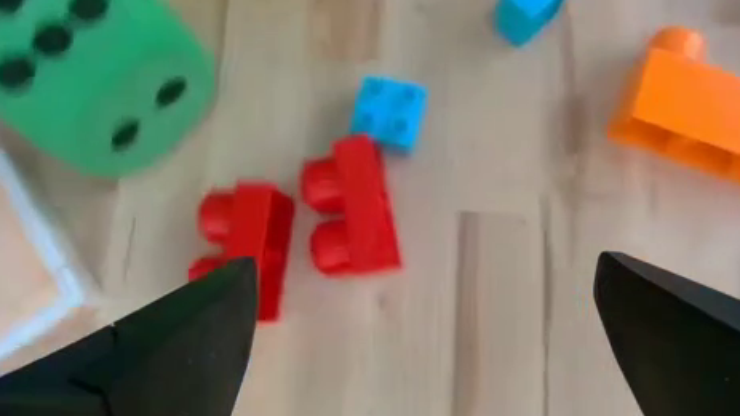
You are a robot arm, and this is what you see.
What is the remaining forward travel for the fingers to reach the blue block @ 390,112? 15.7 centimetres forward.
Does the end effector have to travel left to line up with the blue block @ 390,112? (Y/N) Y
